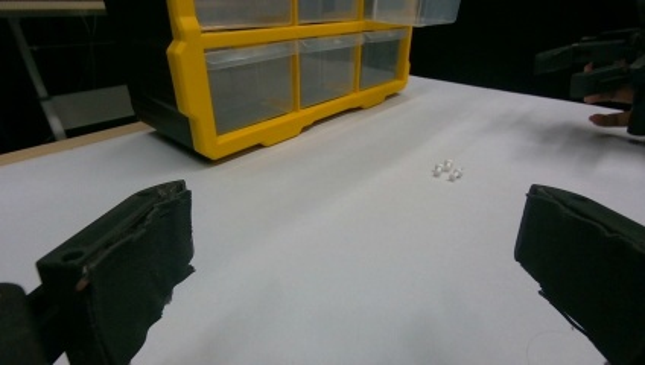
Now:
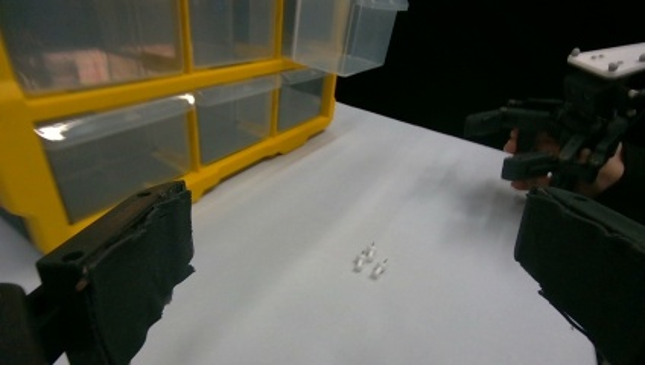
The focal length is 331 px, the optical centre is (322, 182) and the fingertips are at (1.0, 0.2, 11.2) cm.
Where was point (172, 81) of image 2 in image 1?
[284, 30]
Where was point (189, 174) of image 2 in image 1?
[291, 112]
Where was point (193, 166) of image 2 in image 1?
[295, 106]
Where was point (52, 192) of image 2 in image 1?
[209, 104]
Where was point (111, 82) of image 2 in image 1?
[246, 27]
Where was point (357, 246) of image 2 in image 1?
[435, 162]
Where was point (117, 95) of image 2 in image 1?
[251, 36]
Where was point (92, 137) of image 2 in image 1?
[234, 64]
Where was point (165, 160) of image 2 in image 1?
[270, 105]
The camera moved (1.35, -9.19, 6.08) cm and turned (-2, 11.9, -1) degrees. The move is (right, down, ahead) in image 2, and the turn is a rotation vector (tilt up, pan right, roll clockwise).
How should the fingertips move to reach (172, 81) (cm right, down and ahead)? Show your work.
Same point in image 1: (284, 30)
Lens distortion: small
With the camera's turn undone = (284, 30) rotated by (2, -11.9, 1) degrees = (213, 7)
Parallax in y = 7 − 81 = -74 px
Pixels from centre = 7 − 182 = -175 px
Depth = (focal length × move down − pixels from centre × move ahead) / parallax = (331 × (-9.19) − (-175) × 6.08) / (-74) = (-3041.89 − (-1064)) / (-74) = -1977.89 / (-74) = 26.7 cm
Right of the camera = (x − centre x) × depth / focal length = (172 − 322) × 26.7 / 331 = -12.1 cm
Down from the camera = (y − centre y) × depth / focal length = (81 − 182) × 26.7 / 331 = -8.1 cm
Offset = (right, down, depth) − fingertips = (-12.1, -8.1, 26.7) − (1.0, 0.2, 11.2) = (-13.1, -8.3, 15.5) cm
If I closed now, would that point be between the fingertips? no
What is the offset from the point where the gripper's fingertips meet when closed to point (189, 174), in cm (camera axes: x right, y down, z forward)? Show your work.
Same point in image 1: (291, 112)
Lens distortion: small
With the camera's turn undone = (291, 112) rotated by (2, -11.9, 1) degrees = (220, 95)
Parallax in y = 95 − 174 = -79 px
Pixels from centre = 95 − 182 = -87 px
Depth = (focal length × move down − pixels from centre × move ahead) / parallax = (331 × (-9.19) − (-87) × 6.08) / (-79) = (-3041.89 − (-528.96)) / (-79) = -2512.93 / (-79) = 31.8 cm
Right of the camera ≈ -12.9 cm
Down from the camera ≈ -0.9 cm
Offset = (right, down, depth) − fingertips = (-12.9, -0.9, 31.8) − (1.0, 0.2, 11.2) = (-13.9, -1.1, 20.6) cm
If I closed now, would that point be between the fingertips? no
